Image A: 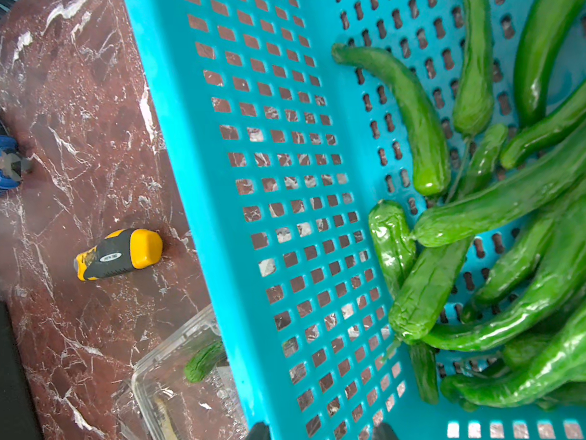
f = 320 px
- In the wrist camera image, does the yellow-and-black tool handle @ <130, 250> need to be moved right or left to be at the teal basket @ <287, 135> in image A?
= right
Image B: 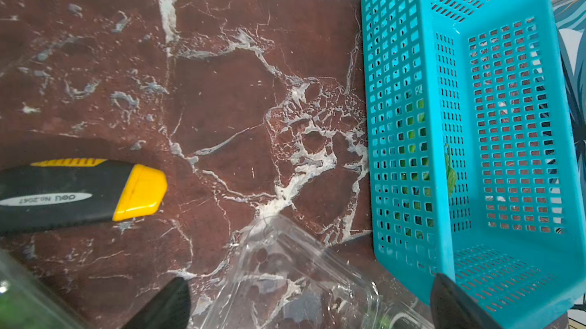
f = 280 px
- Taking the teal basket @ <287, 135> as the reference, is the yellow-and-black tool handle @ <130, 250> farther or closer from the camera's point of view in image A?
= farther
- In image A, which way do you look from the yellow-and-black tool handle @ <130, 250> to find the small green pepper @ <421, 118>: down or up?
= up
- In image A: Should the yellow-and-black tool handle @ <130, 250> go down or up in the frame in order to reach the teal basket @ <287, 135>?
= up
